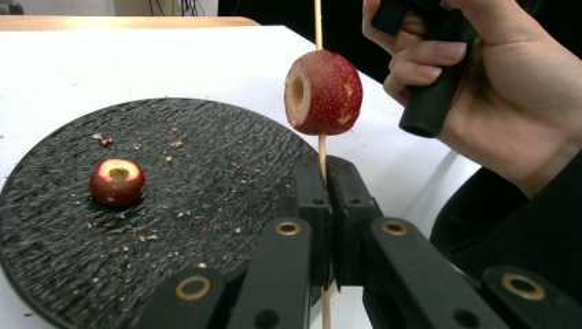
- farther from camera: pixel 336,108 than pixel 374,25? Yes or no?
- No.
- Verify: pixel 306,148 has smaller depth from the camera than pixel 335,254. Yes or no?
- No.
- What's the straight distance from pixel 374,25 over to pixel 229,240?
- That's roughly 16.6 centimetres.
- So which is further, pixel 56,56 or pixel 229,240?
- Pixel 56,56 is further.
- What depth does the camera see pixel 165,244 at?
- 17.4 centimetres or so.
- Straight-line distance, pixel 56,56 to pixel 336,108?
- ~34.7 centimetres
